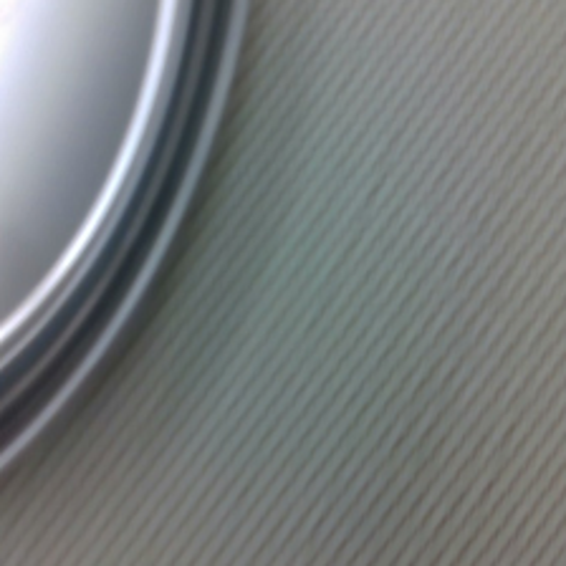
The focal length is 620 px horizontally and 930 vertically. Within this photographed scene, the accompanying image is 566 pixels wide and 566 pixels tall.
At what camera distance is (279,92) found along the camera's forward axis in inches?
5.15

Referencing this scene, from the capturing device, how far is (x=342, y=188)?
129 mm

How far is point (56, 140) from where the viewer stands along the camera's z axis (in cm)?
13.2

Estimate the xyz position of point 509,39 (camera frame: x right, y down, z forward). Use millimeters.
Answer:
(45, -34, 129)

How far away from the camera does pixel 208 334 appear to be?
0.417 feet

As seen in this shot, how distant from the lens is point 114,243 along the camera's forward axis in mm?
128

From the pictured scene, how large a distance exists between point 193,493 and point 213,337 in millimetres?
21

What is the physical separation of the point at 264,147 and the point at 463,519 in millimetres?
64

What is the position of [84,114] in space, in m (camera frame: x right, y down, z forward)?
(-0.044, -0.024, 0.133)

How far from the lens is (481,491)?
4.89 inches

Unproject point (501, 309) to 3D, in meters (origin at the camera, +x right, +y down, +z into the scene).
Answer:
(0.043, 0.003, 0.127)

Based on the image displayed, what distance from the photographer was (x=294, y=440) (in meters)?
0.12

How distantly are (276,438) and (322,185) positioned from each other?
3.6 cm

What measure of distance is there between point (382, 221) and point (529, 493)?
0.152ft

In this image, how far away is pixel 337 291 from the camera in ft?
0.42

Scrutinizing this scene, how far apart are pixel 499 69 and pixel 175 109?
0.07 m

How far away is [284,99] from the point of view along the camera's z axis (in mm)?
131

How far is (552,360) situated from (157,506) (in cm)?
8.1
